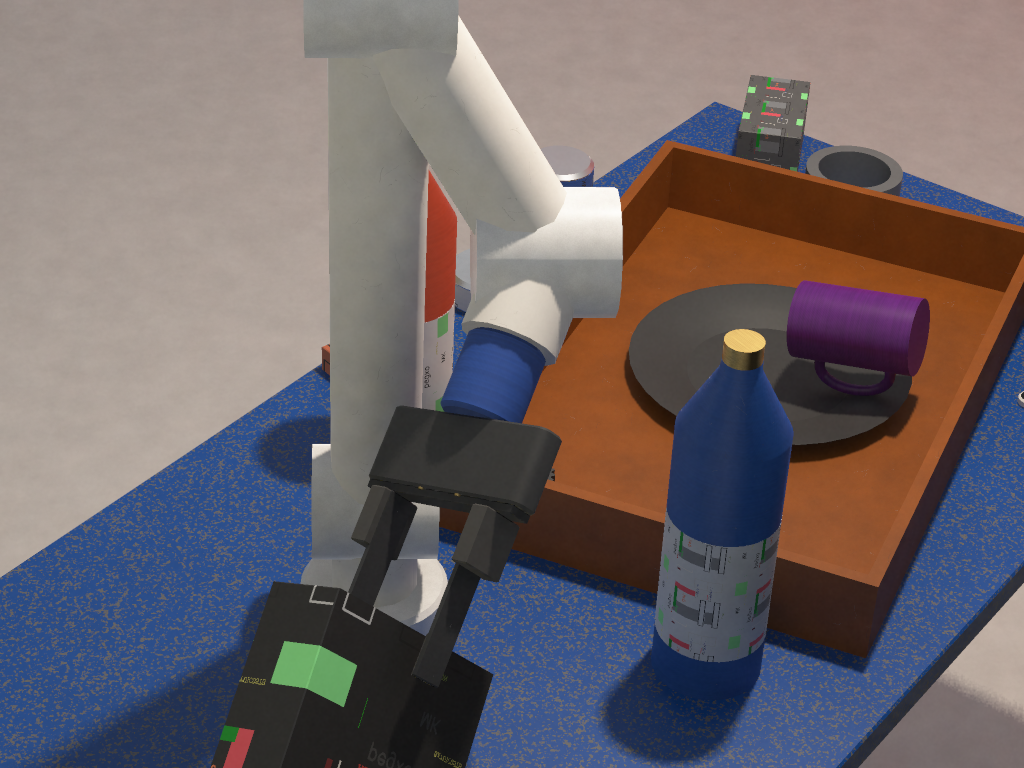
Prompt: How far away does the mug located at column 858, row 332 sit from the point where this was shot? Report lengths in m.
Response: approximately 2.04m

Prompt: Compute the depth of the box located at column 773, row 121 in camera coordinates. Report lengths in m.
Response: approximately 2.42m

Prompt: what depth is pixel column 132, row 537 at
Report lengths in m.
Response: approximately 1.92m

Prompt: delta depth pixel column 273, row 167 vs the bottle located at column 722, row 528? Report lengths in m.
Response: approximately 2.38m

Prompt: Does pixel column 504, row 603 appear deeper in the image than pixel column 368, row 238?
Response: yes

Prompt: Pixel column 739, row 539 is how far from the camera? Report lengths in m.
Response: approximately 1.70m

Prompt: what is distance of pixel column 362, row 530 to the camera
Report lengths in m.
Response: approximately 1.53m

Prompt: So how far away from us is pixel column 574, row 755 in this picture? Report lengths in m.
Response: approximately 1.73m

